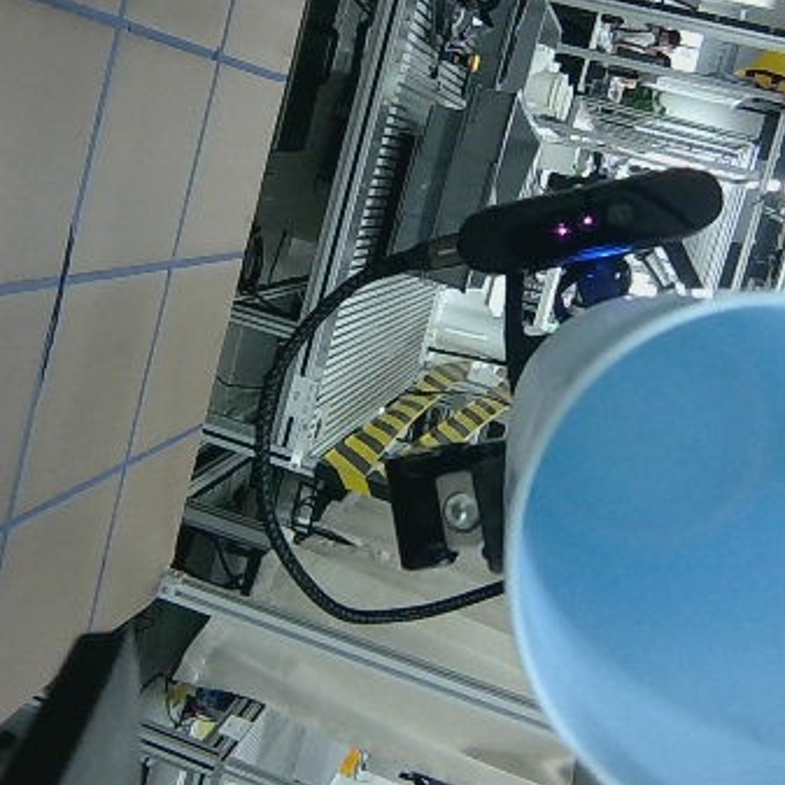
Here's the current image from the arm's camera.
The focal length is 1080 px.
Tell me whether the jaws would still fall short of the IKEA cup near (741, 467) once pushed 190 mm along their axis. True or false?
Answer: False.
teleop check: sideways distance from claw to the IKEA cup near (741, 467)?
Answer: Right 8.3 cm.
